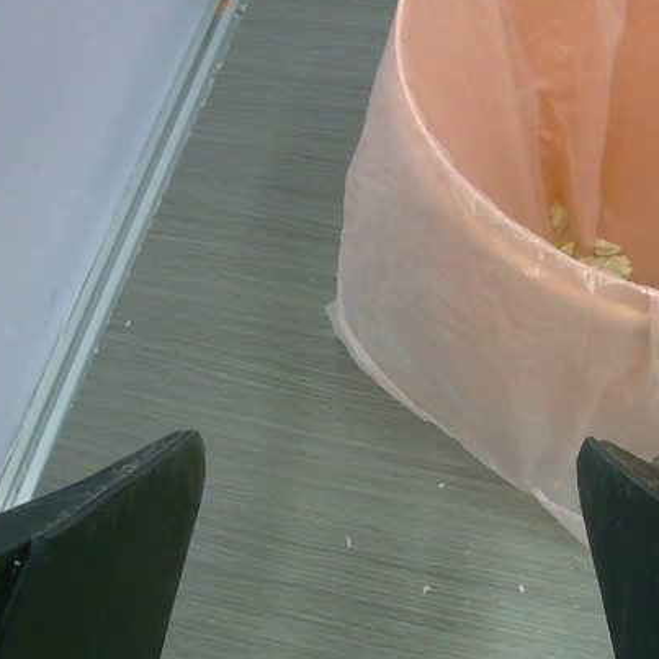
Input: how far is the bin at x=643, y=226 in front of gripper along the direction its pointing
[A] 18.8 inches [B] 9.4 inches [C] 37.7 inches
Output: [B]
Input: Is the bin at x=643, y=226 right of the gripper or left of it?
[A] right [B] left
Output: [A]
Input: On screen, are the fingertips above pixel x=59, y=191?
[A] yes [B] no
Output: [B]
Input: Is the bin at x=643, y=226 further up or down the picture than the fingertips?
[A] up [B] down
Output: [A]
